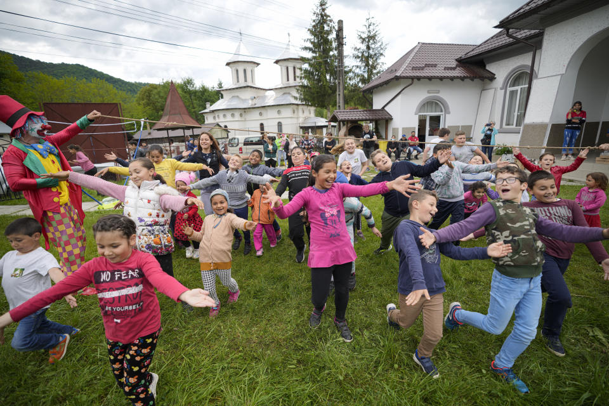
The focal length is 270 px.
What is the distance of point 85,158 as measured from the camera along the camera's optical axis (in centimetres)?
486

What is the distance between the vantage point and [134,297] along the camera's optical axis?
2.00 meters

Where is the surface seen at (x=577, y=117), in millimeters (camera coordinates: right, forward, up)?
(9888, 9727, 3112)

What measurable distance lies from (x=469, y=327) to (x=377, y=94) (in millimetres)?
20353

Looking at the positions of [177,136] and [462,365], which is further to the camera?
[177,136]

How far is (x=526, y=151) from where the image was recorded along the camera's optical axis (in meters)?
11.6

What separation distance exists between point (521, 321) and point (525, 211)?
92 centimetres

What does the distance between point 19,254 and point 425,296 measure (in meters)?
3.62

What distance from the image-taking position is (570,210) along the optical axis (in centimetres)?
263

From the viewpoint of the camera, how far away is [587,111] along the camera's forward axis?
11922 mm

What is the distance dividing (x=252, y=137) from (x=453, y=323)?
25212 millimetres

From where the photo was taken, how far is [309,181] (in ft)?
10.7

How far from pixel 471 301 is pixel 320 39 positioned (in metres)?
26.4

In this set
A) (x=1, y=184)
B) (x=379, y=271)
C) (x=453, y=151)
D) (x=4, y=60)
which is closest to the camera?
(x=379, y=271)

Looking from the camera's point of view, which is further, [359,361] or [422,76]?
[422,76]

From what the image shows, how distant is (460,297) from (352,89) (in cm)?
2940

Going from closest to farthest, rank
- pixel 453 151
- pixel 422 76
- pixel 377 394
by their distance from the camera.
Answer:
pixel 377 394 < pixel 453 151 < pixel 422 76

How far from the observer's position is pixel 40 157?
326 centimetres

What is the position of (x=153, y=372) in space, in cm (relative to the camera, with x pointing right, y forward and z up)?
(-144, 257, -162)

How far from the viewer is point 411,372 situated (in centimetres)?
249

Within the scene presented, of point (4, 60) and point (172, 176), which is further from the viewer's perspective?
point (4, 60)

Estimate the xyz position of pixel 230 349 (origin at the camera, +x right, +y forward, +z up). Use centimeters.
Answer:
(-79, 286, -156)

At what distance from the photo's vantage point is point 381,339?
2.87 meters
